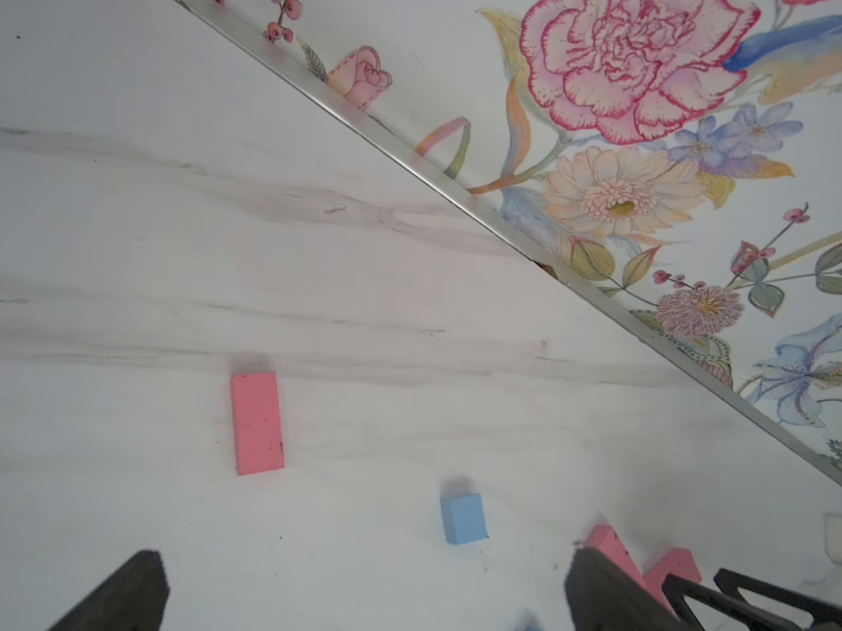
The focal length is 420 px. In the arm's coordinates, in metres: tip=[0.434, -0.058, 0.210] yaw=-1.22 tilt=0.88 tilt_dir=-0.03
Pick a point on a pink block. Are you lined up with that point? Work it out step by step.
Pink block: pixel (255, 391)
Going straight down, the gripper lands at: (240, 521)
Offset right in the image ≈ 0.001 m
Offset up in the image ≈ 0.075 m
Image right, in the arm's axes = (cos(yaw), sin(yaw)) = (cos(-1.22), sin(-1.22)) = (0.344, -0.939)
Image up, in the arm's axes = (-sin(yaw), cos(yaw)) = (0.939, 0.344)
Move = offset right · image right + offset up · image up = 0.001 · (0.344, -0.939) + 0.075 · (0.939, 0.344) = (0.071, 0.025) m
Goal = tip + move = (0.434, -0.058) + (0.071, 0.025) = (0.505, -0.033) m
Length of the move = √(0.071² + 0.025²) = 0.075 m
Lined up (within 0.02 m)? 0.075 ≥ 0.02, so no
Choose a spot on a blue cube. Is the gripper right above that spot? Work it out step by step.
Blue cube: pixel (464, 527)
Going straight down, the gripper lands at: (240, 521)
Offset right in the image ≈ 0.160 m
Offset up in the image ≈ -0.008 m
Image right, in the arm's axes = (cos(yaw), sin(yaw)) = (cos(-1.22), sin(-1.22)) = (0.344, -0.939)
Image up, in the arm's axes = (-sin(yaw), cos(yaw)) = (0.939, 0.344)
Move = offset right · image right + offset up · image up = 0.160 · (0.344, -0.939) + (-0.008) · (0.939, 0.344) = (0.048, -0.153) m
Goal = tip + move = (0.434, -0.058) + (0.048, -0.153) = (0.482, -0.211) m
Length of the move = √(0.048² + (-0.153)²) = 0.160 m
Lined up (within 0.02 m)? 0.160 ≥ 0.02, so no
